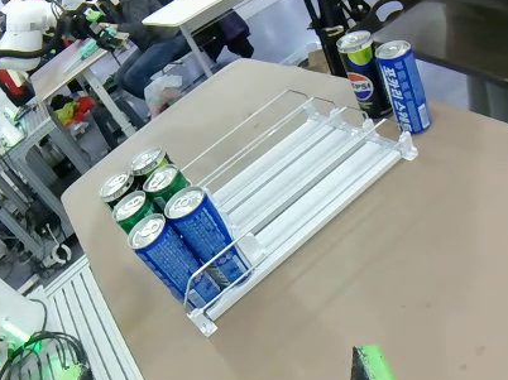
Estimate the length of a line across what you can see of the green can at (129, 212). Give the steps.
Real size ≈ 4.8 cm
Edges: (117, 222), (148, 198)
Apparent size = sqrt((148 - 117)^2 + (222 - 198)^2) = 39 px
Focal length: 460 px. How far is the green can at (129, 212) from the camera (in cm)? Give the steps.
Depth = focal length * real size / apparent size = 460 * 4.8 / 39 = 56.6 cm
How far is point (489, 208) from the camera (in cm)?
48.5
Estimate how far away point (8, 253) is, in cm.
303.5
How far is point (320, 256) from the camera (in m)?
0.560
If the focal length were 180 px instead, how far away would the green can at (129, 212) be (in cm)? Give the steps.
Depth = focal length * real size / apparent size = 180 * 4.8 / 39 = 22.2 cm
